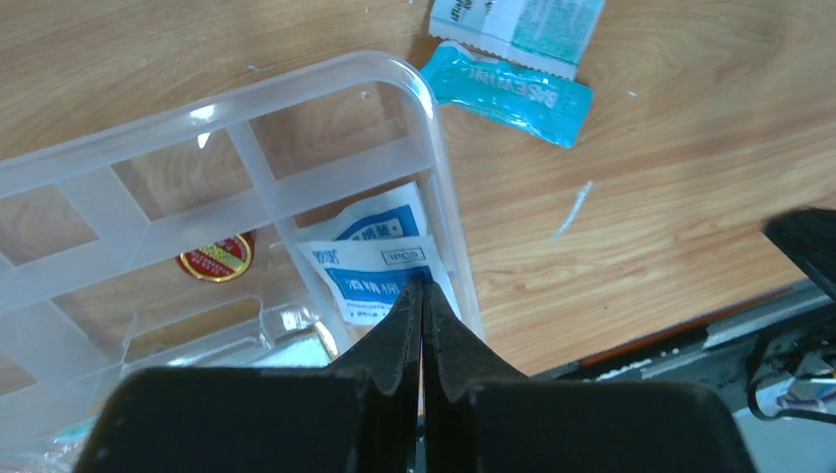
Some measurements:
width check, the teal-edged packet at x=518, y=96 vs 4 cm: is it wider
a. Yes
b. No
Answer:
b.
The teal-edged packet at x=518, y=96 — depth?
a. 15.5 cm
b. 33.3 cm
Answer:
a.
